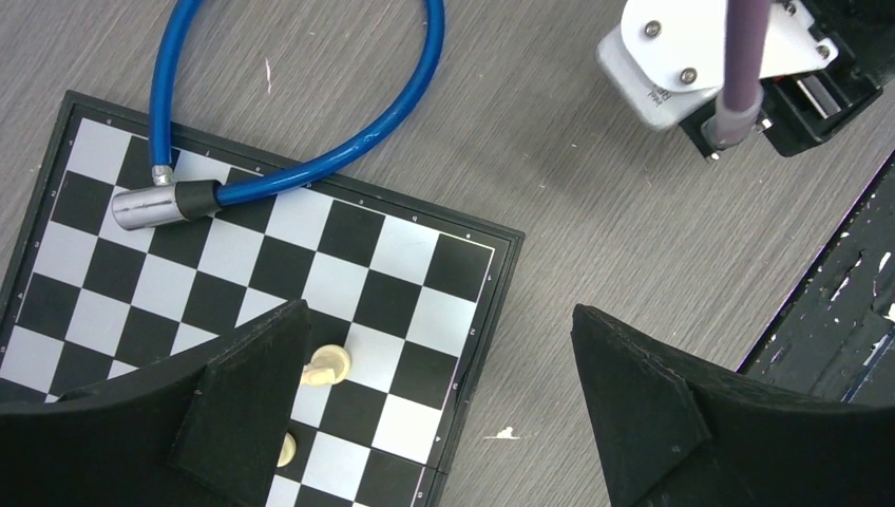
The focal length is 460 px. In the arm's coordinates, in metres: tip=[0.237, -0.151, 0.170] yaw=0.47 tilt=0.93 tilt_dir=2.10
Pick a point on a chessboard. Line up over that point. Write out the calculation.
Chessboard: at (119, 296)
Going straight down, the gripper lands at: (457, 296)
Error right in the picture ≈ -0.220 m
Error up in the picture ≈ -0.001 m
Picture right, in the arm's axes = (cos(yaw), sin(yaw)) = (cos(0.47), sin(0.47)) = (0.892, 0.453)
Picture up, in the arm's axes = (-sin(yaw), cos(yaw)) = (-0.453, 0.892)
Move = error right × picture right + error up × picture up = -0.220 × (0.892, 0.453) + (-0.001) × (-0.453, 0.892) = (-0.196, -0.101) m
Goal = tip + move = (0.237, -0.151) + (-0.196, -0.101) = (0.041, -0.252) m
Length of the move = √((-0.196)² + (-0.101)²) = 0.220 m
Lined up already (within 0.02 m)? 0.220 ≥ 0.02, so no
